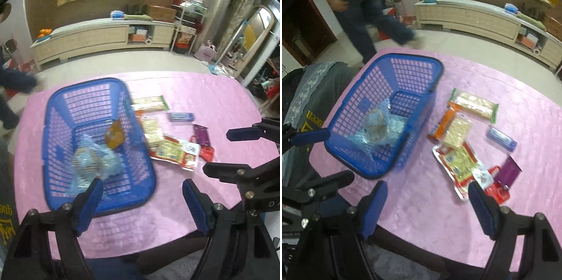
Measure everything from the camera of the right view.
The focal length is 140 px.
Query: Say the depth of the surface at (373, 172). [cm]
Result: Estimated at 19 cm.
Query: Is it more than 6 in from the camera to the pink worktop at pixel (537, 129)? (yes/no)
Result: yes
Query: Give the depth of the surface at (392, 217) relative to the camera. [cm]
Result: That's 27 cm.
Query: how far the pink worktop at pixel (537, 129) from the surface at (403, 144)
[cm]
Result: Estimated: 38 cm.
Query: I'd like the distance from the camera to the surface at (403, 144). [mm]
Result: About 196 mm.
